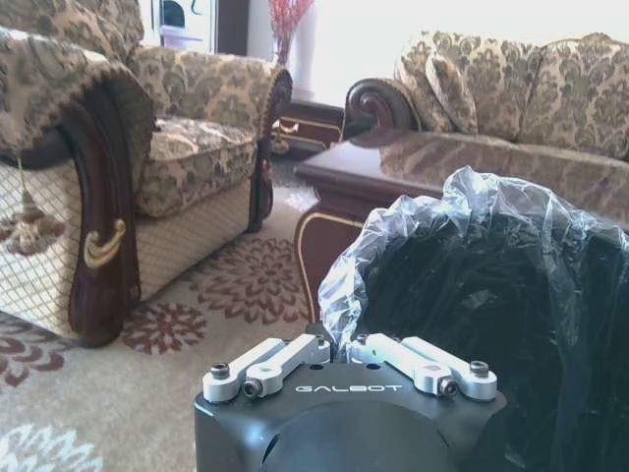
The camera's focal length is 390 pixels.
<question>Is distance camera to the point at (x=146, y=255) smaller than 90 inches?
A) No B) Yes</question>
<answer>B</answer>
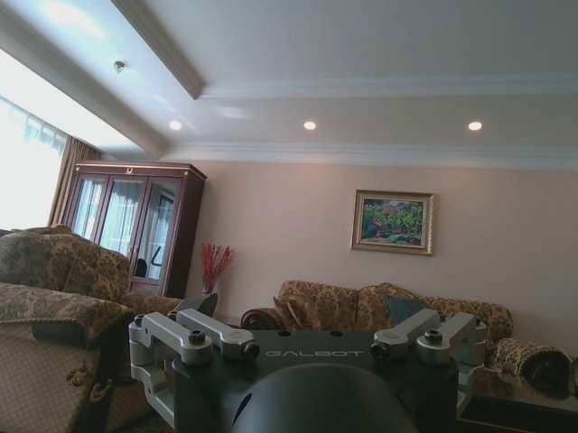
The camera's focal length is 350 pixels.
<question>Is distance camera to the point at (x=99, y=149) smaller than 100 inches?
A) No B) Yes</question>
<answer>A</answer>
